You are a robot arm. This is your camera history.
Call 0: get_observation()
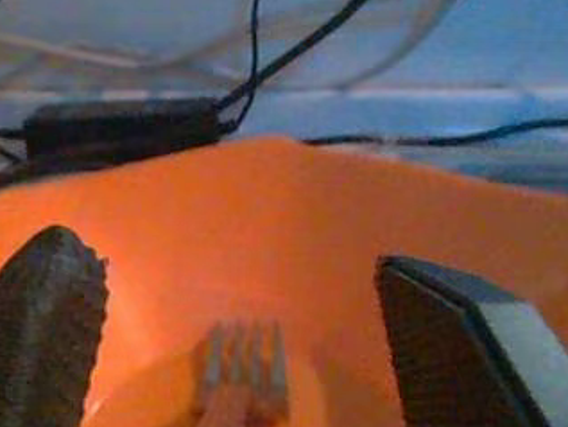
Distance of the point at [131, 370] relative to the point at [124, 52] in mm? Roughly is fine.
334 millimetres
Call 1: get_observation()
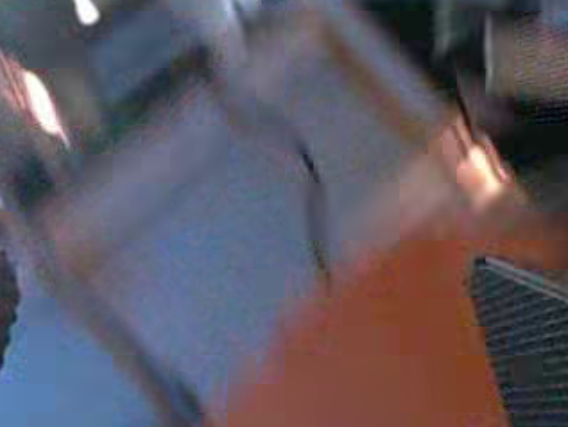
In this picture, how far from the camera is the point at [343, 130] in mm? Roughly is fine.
770 millimetres
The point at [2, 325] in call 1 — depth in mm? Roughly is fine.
93 millimetres
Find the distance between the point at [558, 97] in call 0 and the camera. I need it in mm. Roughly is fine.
510 millimetres
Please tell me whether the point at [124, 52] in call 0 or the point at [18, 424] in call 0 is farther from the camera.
The point at [124, 52] in call 0
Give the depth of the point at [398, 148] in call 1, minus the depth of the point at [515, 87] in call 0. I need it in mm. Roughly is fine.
280 millimetres
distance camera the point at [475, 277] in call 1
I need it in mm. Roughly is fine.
113 millimetres
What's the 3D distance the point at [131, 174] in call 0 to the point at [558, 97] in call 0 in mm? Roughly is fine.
346 millimetres
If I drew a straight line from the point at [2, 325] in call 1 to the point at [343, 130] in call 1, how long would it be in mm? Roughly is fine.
692 millimetres
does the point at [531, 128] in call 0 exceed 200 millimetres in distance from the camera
Yep
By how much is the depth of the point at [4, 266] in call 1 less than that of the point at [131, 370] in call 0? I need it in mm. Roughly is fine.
132 millimetres
